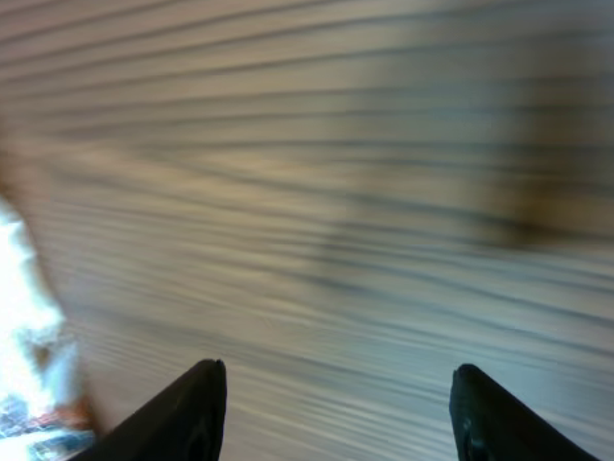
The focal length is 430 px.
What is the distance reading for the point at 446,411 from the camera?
0.14 metres

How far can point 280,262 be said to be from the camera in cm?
14.6

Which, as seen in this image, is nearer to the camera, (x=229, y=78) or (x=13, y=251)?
(x=229, y=78)

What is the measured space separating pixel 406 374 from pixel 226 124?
0.327ft

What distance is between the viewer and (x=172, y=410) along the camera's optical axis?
7.1cm

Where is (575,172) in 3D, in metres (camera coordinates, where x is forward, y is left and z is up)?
(0.099, -0.066, 0.014)

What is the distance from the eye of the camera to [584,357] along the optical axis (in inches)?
4.47

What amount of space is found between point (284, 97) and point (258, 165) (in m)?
0.02

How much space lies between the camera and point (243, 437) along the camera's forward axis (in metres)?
0.19

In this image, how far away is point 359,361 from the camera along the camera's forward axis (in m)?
0.15

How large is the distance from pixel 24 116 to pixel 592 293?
204 millimetres

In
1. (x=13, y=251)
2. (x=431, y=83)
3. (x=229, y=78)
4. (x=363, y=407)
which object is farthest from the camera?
(x=13, y=251)

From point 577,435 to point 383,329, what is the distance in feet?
0.22

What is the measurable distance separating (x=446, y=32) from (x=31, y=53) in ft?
0.48

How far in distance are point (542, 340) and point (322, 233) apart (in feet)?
0.23

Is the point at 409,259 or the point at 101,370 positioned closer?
the point at 409,259

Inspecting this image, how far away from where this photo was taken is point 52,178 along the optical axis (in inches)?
7.01

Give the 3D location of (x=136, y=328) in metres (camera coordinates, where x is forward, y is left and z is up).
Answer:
(0.190, 0.072, -0.042)

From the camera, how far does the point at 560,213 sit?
103 mm

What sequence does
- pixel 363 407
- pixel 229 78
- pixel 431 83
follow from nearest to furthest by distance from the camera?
pixel 431 83
pixel 229 78
pixel 363 407

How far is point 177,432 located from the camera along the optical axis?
0.07 metres

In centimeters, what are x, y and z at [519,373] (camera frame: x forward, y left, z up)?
(12.3, -6.4, -4.3)
